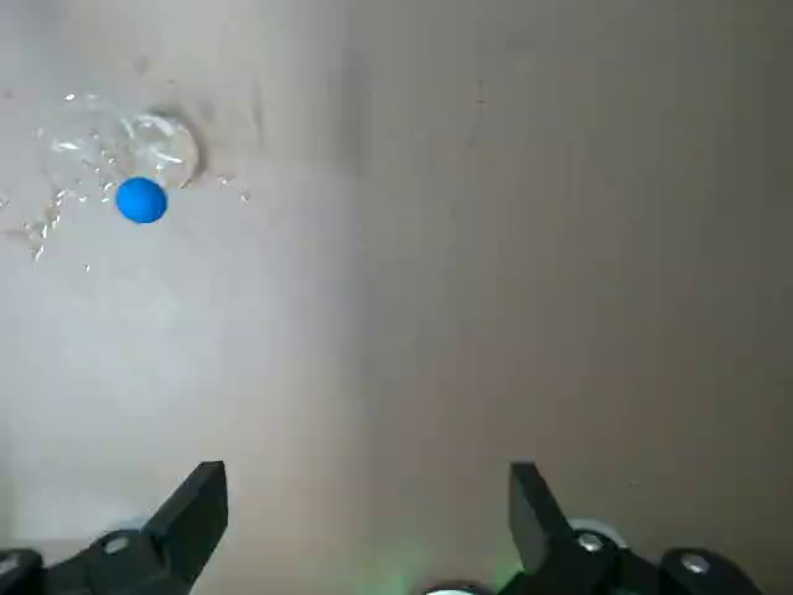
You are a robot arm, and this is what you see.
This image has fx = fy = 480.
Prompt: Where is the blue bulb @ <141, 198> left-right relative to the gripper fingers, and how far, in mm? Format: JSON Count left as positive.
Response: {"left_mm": 178}

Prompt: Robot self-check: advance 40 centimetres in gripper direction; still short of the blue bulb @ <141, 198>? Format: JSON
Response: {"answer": false}

